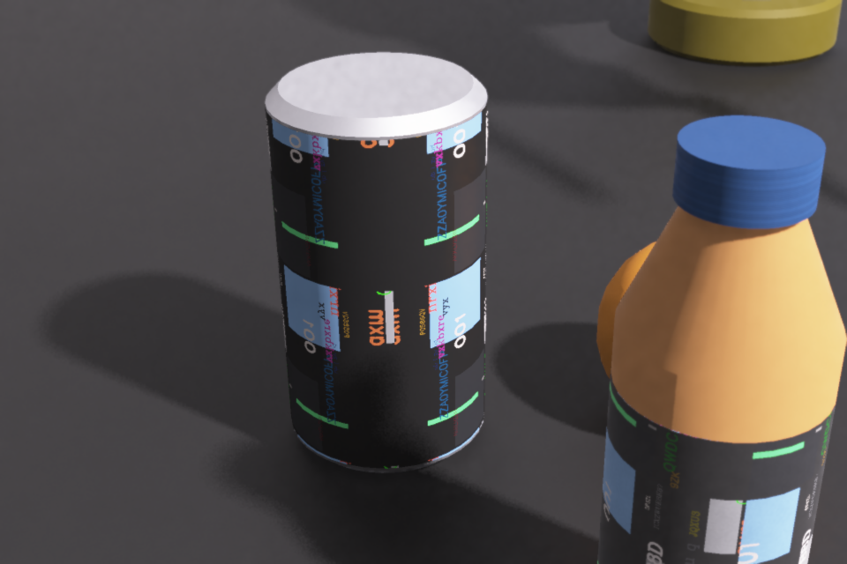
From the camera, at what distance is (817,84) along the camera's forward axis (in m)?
0.708

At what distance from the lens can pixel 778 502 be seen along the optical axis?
0.875 ft

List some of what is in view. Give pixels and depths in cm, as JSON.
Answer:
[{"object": "bottle", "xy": [725, 359], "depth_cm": 25.0}]

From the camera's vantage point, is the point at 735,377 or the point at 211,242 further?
the point at 211,242

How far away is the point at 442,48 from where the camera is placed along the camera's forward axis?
78.0 centimetres

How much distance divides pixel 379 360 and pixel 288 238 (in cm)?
4.6

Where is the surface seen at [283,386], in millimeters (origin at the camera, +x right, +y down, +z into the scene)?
(-51, 38, 436)

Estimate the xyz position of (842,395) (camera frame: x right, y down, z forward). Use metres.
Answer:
(0.148, 0.040, 0.425)

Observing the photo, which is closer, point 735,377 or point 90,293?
point 735,377

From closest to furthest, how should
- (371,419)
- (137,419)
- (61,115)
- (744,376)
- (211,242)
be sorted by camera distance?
(744,376) < (371,419) < (137,419) < (211,242) < (61,115)

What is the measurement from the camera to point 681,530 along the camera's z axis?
0.892 ft

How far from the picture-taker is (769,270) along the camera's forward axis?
9.77 inches

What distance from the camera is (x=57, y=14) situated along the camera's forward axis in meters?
0.864

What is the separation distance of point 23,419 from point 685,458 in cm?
25.2

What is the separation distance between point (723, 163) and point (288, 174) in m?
0.146

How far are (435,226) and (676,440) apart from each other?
113 mm

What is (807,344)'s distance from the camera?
9.93 inches

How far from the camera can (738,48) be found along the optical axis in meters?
0.731
